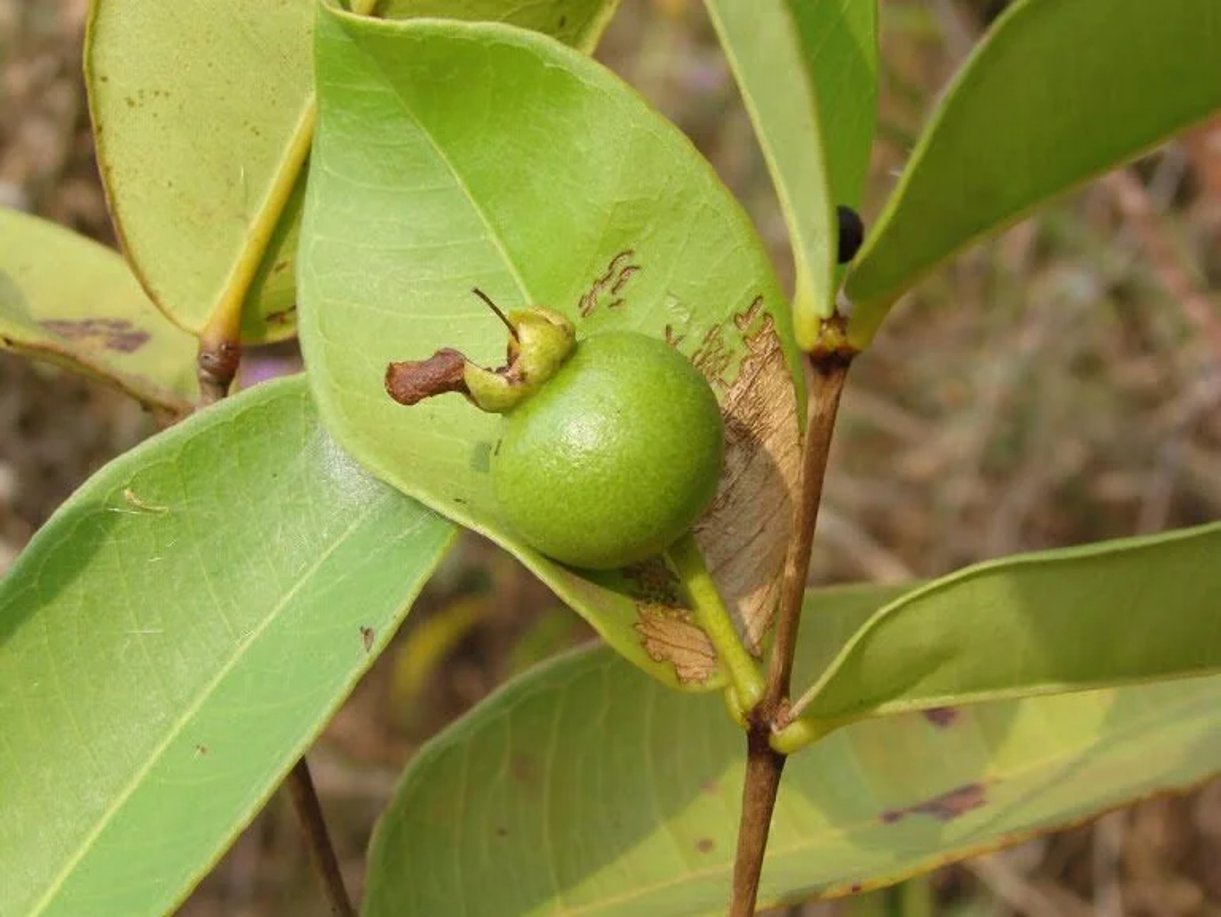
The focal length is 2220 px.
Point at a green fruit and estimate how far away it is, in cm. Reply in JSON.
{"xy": [609, 453], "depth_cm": 17.7}
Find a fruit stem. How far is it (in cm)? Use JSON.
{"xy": [716, 622], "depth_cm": 18.8}
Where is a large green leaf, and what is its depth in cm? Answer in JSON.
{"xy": [534, 236], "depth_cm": 18.8}
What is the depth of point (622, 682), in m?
0.226
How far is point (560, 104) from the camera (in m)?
0.182
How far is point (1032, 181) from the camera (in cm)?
16.2
